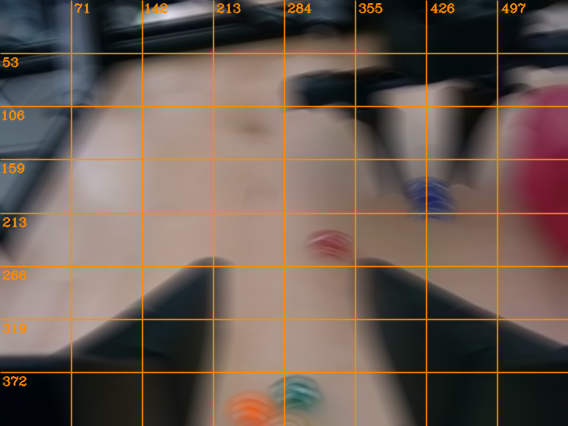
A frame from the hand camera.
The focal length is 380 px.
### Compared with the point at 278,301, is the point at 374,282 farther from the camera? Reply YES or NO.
NO

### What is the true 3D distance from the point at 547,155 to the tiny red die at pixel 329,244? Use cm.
Around 14.9 centimeters, point to point.

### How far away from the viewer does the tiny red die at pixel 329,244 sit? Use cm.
It's roughly 27.8 centimeters from the lens.

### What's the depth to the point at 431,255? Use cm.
Depth: 27.3 centimeters.

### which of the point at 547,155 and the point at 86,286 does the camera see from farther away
the point at 86,286

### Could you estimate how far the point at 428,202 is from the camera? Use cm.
Around 28.9 centimeters.

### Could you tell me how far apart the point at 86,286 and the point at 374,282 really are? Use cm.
approx 26.7 centimeters

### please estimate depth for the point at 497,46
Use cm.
The depth is 20.8 centimeters.

